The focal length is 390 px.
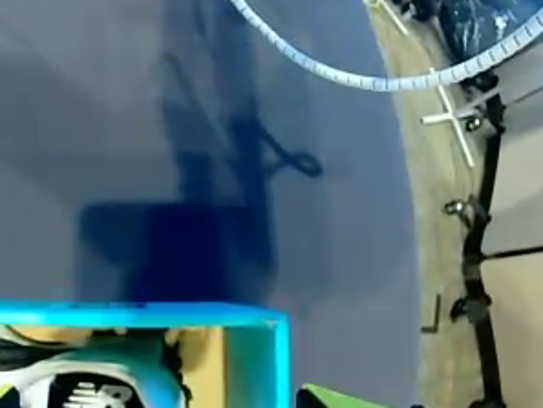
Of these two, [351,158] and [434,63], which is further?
[434,63]

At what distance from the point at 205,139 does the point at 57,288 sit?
0.205m

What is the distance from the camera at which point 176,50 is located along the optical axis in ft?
1.313

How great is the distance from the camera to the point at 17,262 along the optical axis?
0.975 ft

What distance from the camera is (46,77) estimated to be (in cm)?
34.6

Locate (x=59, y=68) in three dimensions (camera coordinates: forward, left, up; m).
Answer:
(0.353, 0.216, 0.153)

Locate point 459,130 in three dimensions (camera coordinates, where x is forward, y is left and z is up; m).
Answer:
(1.623, -0.889, 0.344)

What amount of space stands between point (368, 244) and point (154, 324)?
0.281m

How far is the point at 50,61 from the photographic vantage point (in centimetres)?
35.1

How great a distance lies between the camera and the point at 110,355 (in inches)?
9.60

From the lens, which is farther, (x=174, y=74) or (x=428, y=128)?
(x=428, y=128)

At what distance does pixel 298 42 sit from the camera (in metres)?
0.457

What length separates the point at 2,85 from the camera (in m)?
0.328

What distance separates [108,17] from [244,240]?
297 mm

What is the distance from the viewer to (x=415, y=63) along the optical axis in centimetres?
166.4

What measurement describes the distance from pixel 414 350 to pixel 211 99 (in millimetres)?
364

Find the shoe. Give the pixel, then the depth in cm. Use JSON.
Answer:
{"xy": [39, 394], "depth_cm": 19.1}

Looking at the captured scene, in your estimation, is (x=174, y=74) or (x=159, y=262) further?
(x=174, y=74)
